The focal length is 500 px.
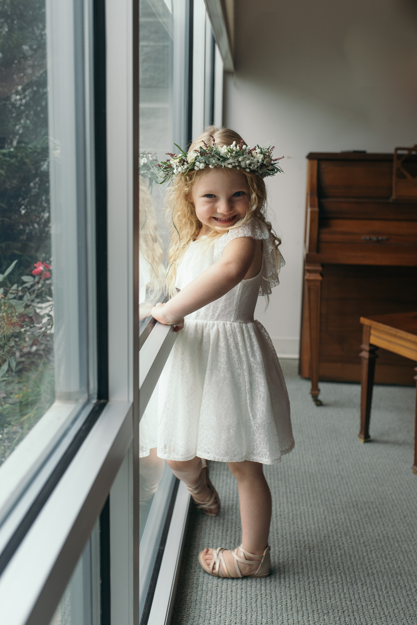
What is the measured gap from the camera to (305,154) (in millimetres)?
3014

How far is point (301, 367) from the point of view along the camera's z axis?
2.87 meters

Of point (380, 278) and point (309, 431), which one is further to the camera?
point (380, 278)

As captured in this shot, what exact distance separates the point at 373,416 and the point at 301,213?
51.6 inches

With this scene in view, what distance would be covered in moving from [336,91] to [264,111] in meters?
0.43

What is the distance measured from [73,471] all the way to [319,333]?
6.83 ft

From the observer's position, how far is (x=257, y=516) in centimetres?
126

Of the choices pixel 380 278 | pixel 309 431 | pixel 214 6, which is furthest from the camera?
pixel 380 278

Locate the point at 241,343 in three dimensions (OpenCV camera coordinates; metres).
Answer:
(0.08, 0.07, 1.17)

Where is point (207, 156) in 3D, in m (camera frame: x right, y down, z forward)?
(0.00, -0.33, 1.07)

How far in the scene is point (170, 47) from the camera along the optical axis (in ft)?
4.66

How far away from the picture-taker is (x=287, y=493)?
5.74 feet

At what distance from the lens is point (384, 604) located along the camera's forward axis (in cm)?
127

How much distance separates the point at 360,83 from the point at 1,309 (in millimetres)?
2989

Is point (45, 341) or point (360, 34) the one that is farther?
point (360, 34)

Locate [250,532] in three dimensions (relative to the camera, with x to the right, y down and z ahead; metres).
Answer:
(0.11, 0.56, 1.28)

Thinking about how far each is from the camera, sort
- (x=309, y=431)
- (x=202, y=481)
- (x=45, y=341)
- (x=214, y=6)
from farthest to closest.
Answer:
(x=309, y=431) → (x=214, y=6) → (x=202, y=481) → (x=45, y=341)

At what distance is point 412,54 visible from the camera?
287 cm

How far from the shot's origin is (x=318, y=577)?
1.36m

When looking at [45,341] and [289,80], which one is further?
[289,80]

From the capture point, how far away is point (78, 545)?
50 centimetres

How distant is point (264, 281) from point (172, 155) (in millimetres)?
396

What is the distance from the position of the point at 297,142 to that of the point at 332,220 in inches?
27.9
